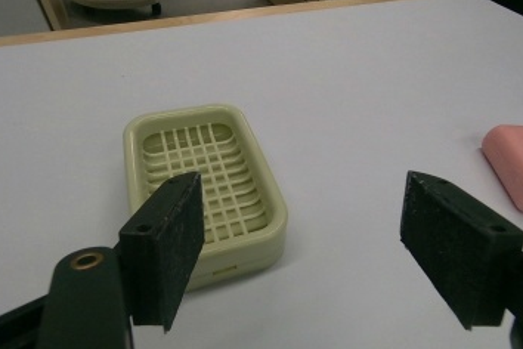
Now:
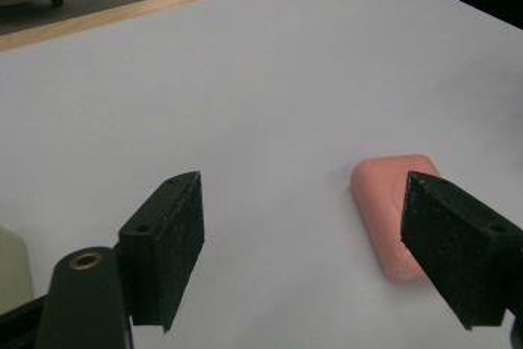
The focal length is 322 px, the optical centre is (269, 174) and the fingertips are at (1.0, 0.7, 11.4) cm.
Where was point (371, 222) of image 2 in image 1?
[508, 168]
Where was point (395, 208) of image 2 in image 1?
out of view
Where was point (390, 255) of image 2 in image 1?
out of view
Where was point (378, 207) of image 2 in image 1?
[518, 157]
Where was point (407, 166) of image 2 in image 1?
out of view
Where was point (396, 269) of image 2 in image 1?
out of view
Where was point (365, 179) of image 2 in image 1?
[503, 139]
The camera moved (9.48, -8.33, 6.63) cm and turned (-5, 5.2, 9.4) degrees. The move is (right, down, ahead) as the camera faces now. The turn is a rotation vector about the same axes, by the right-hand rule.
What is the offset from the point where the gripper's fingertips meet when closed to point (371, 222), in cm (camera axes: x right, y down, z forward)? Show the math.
In image 1: (508, 168)
Lens distortion: small
Corrected for the turn = (508, 168) rotated by (5, -5.2, -9.4) degrees = (462, 106)
Parallax in y = 106 − 222 = -116 px
Pixels from centre = 106 − 174 = -68 px
Depth = (focal length × move down − pixels from centre × move ahead) ÷ parallax = (322 × (-8.33) − (-68) × 6.63) ÷ (-116) = (-2682.26 − (-450.84)) ÷ (-116) = -2231.42 ÷ (-116) = 19.2 cm
Right of the camera = (x − centre x) × depth ÷ focal length = (371 − 269) × 19.2 ÷ 322 = 6.1 cm
Down from the camera = (y − centre y) × depth ÷ focal length = (222 − 174) × 19.2 ÷ 322 = 2.9 cm
From the fingertips = (right, down, depth) − fingertips = (6.1, 2.9, 19.2) − (1.0, 0.7, 11.4) = (5.1, 2.2, 7.8) cm
Would the fingertips close on that exact spot? no
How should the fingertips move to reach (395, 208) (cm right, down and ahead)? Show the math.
In image 1: out of view, so can't triangulate
Depth by eye ≈ 18.3 cm
Right of the camera = (x − centre x) × depth ÷ focal length = (395 − 269) × 18.3 ÷ 322 = 7.2 cm
Down from the camera = (y − centre y) × depth ÷ focal length = (208 − 174) × 18.3 ÷ 322 = 1.9 cm
From the fingertips = (right, down, depth) − fingertips = (7.2, 1.9, 18.3) − (1.0, 0.7, 11.4) = (6.2, 1.2, 6.9) cm
Would the fingertips close on that exact spot? no
